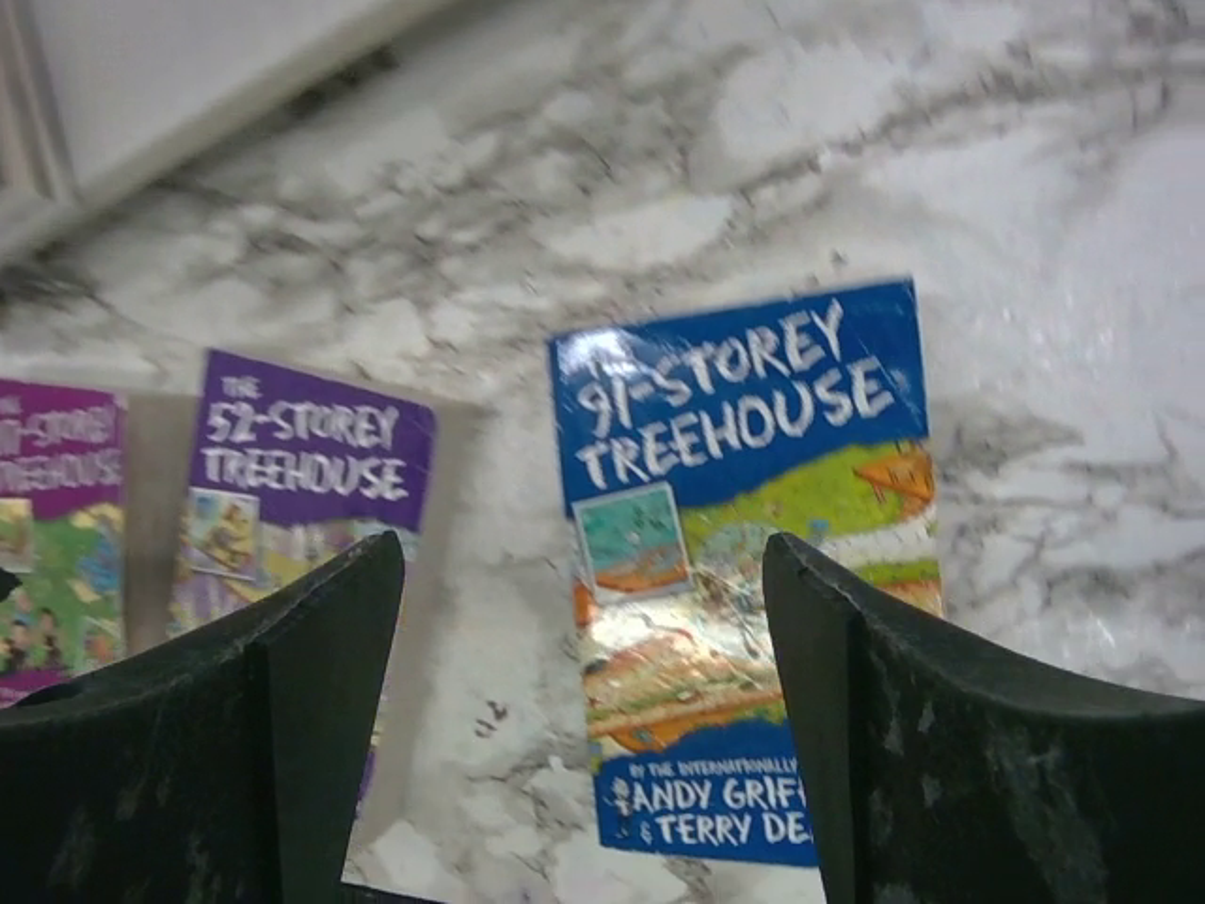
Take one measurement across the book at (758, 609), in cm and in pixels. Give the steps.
Real span ≈ 19.4 cm
Endpoints: (730, 308), (783, 863)
Apparent span = √((783 − 730)² + (863 − 308)²) = 558 px
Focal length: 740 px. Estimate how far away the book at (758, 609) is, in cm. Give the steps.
Distance = focal length × real span / apparent span = 740 × 19.4 / 558 = 25.7 cm
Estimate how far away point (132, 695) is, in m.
0.074
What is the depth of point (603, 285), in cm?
29.6
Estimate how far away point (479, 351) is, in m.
0.315
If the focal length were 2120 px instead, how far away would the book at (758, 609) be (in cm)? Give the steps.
Distance = focal length × real span / apparent span = 2120 × 19.4 / 558 = 73.7 cm
